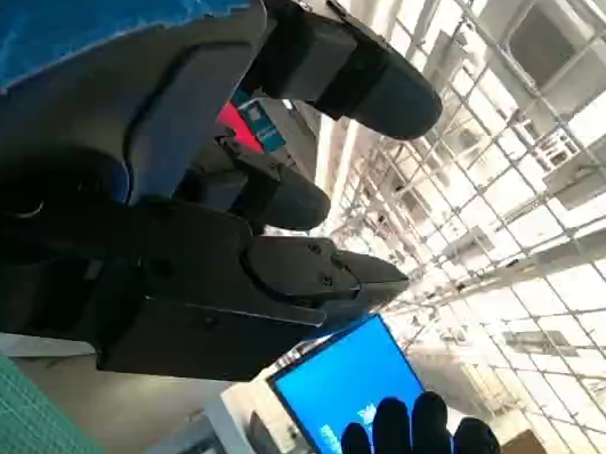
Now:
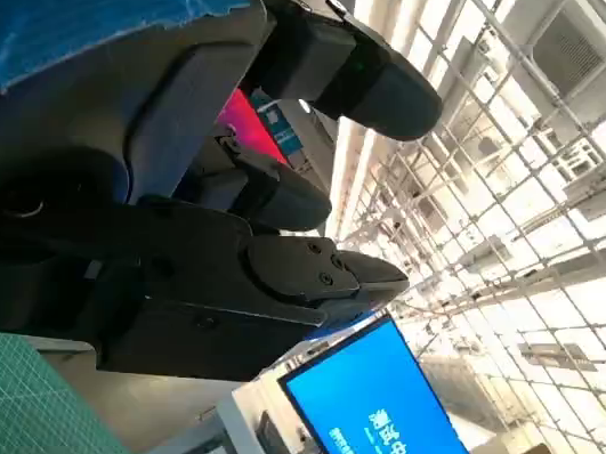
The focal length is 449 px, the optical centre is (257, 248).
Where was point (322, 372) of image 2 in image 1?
[311, 369]
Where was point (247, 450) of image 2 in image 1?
[237, 450]
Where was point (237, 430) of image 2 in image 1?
[227, 431]
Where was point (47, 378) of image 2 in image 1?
[24, 390]
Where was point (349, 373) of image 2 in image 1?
[337, 370]
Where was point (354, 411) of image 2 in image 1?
[344, 407]
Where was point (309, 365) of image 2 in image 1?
[299, 363]
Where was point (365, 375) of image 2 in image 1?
[353, 371]
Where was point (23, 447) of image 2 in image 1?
out of view
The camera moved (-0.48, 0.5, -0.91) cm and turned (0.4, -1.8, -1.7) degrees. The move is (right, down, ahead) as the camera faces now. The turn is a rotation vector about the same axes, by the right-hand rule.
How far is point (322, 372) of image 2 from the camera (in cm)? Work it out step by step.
Match in image 1: (311, 369)
Lens distortion: small
With the camera's turn undone = (311, 369) rotated by (-0.4, 1.8, 1.7) degrees = (322, 375)
Shift in y = 375 − 372 = 3 px, too small to triangulate
Depth by eye ≈ 109.3 cm
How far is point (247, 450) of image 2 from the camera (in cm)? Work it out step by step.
Match in image 1: (237, 450)
Lens distortion: small
With the camera's turn undone = (237, 450) rotated by (-0.4, 1.8, 1.7) degrees = (245, 453)
Shift in y = 453 − 450 = 3 px, too small to triangulate
Depth by eye ≈ 100.1 cm
